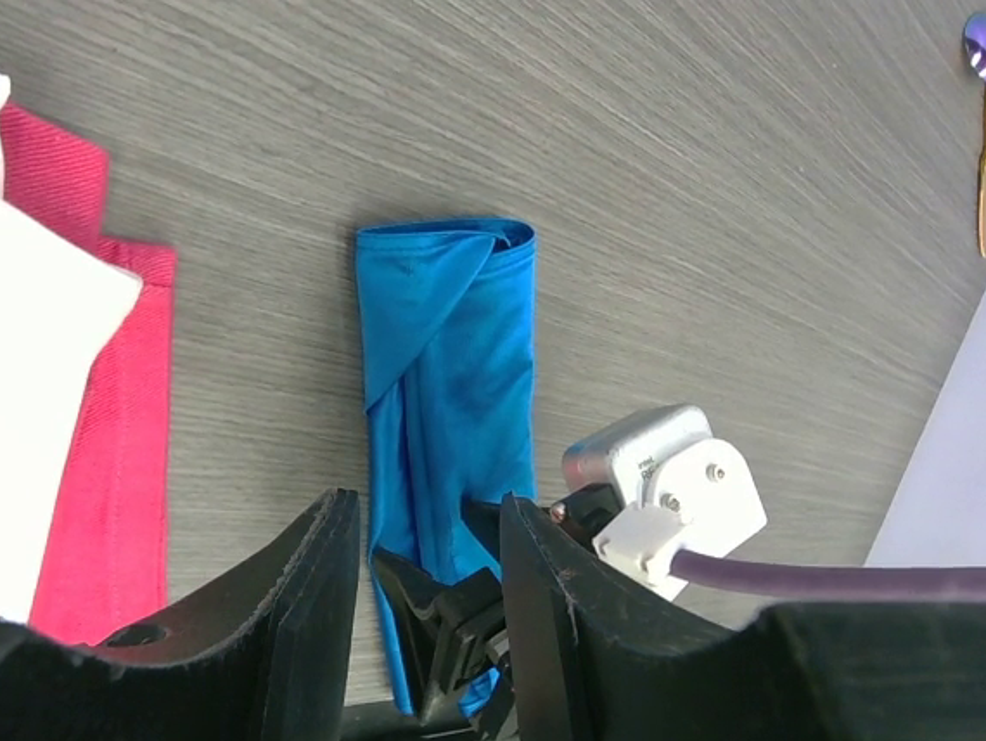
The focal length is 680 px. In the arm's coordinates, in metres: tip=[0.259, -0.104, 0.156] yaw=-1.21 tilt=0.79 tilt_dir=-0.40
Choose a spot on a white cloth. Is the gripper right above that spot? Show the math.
White cloth: pixel (4, 312)
Going straight down, the gripper lands at: (216, 363)
Offset right in the picture ≈ -0.067 m
Offset up in the picture ≈ 0.034 m
Picture right, in the arm's axes = (cos(yaw), sin(yaw)) = (cos(-1.21), sin(-1.21)) = (0.353, -0.936)
Picture up, in the arm's axes = (-sin(yaw), cos(yaw)) = (0.936, 0.353)
Move = offset right × picture right + offset up × picture up = -0.067 × (0.353, -0.936) + 0.034 × (0.936, 0.353) = (0.008, 0.075) m
Target = tip + move = (0.259, -0.104) + (0.008, 0.075) = (0.267, -0.029) m
Distance to move = √(0.008² + 0.075²) = 0.075 m
Lined up (within 0.02 m)? 0.075 ≥ 0.02, so no
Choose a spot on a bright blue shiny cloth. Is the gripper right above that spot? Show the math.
Bright blue shiny cloth: pixel (447, 284)
Going straight down, the gripper lands at: (216, 363)
Offset right in the picture ≈ 0.096 m
Offset up in the picture ≈ 0.025 m
Picture right, in the arm's axes = (cos(yaw), sin(yaw)) = (cos(-1.21), sin(-1.21)) = (0.353, -0.936)
Picture up, in the arm's axes = (-sin(yaw), cos(yaw)) = (0.936, 0.353)
Move = offset right × picture right + offset up × picture up = 0.096 × (0.353, -0.936) + 0.025 × (0.936, 0.353) = (0.057, -0.081) m
Target = tip + move = (0.259, -0.104) + (0.057, -0.081) = (0.316, -0.185) m
Distance to move = √(0.057² + (-0.081)²) = 0.099 m
Lined up (within 0.02 m)? 0.099 ≥ 0.02, so no
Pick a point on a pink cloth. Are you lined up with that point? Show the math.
Pink cloth: pixel (104, 570)
Going straight down, the gripper lands at: (216, 363)
Offset right in the picture ≈ -0.051 m
Offset up in the picture ≈ -0.070 m
Picture right, in the arm's axes = (cos(yaw), sin(yaw)) = (cos(-1.21), sin(-1.21)) = (0.353, -0.936)
Picture up, in the arm's axes = (-sin(yaw), cos(yaw)) = (0.936, 0.353)
Move = offset right × picture right + offset up × picture up = -0.051 × (0.353, -0.936) + (-0.070) × (0.936, 0.353) = (-0.084, 0.023) m
Target = tip + move = (0.259, -0.104) + (-0.084, 0.023) = (0.175, -0.081) m
Distance to move = √((-0.084)² + 0.023²) = 0.087 m
Lined up (within 0.02 m)? 0.087 ≥ 0.02, so no
